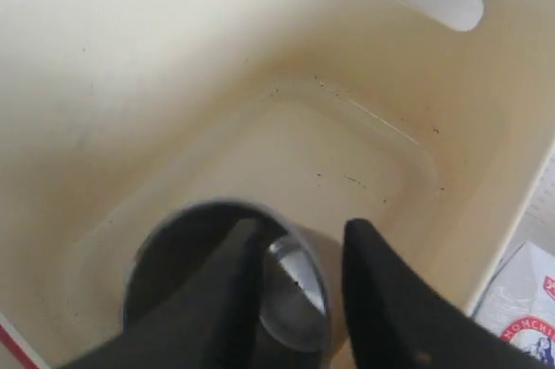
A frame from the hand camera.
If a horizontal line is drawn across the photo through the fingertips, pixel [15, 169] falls above it.
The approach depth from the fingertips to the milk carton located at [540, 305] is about 7 centimetres.
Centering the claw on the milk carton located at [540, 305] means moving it 11 centimetres to the right and 8 centimetres down.
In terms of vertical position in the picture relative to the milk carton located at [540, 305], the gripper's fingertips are further up.
